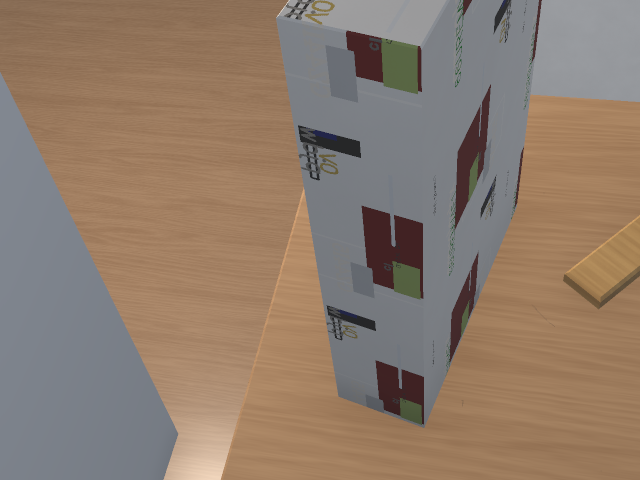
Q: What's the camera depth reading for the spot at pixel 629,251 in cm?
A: 58.3 cm.
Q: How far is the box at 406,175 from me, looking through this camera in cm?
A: 36.0 cm.
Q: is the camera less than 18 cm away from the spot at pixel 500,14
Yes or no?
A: No.
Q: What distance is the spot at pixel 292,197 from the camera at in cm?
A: 169.0 cm.
